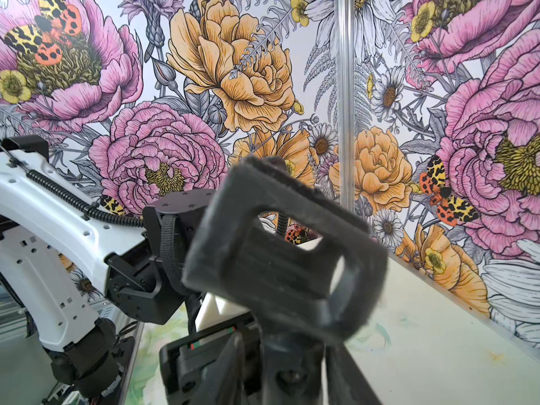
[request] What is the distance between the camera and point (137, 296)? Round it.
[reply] roughly 22 centimeters
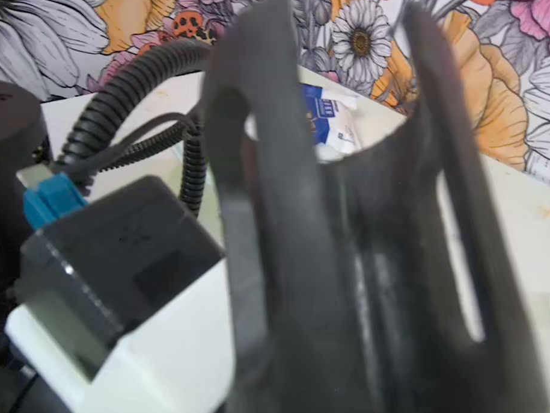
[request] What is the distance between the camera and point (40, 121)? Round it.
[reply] roughly 16 centimeters
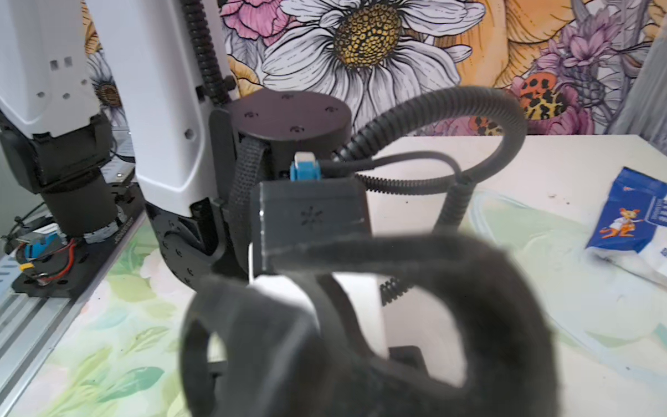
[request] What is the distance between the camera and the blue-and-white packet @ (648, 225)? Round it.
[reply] roughly 36 centimeters
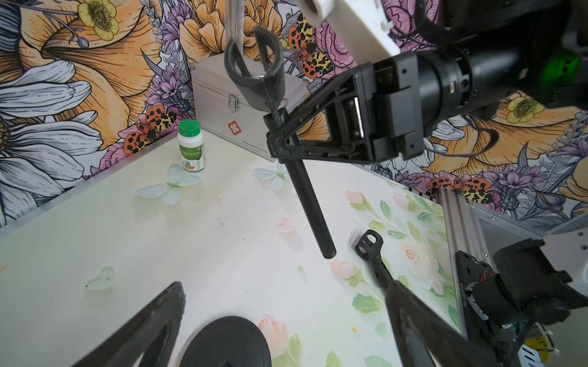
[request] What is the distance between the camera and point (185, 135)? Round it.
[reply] roughly 41 centimeters
